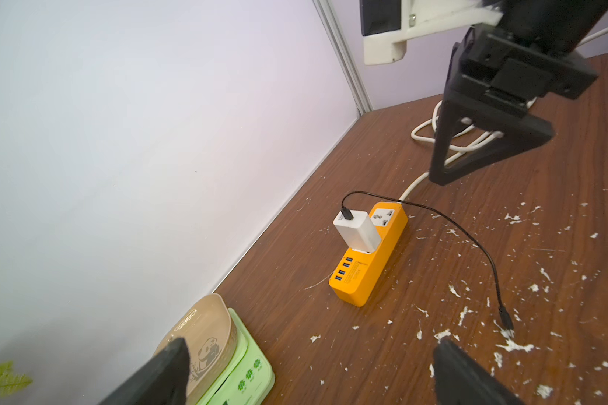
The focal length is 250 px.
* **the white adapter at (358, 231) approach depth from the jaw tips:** 218 mm
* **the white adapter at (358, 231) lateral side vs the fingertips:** Right
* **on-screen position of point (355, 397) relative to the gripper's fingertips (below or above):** Below
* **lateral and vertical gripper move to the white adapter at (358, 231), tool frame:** 67 mm to the right, then 94 mm down
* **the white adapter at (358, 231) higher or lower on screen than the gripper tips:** Higher
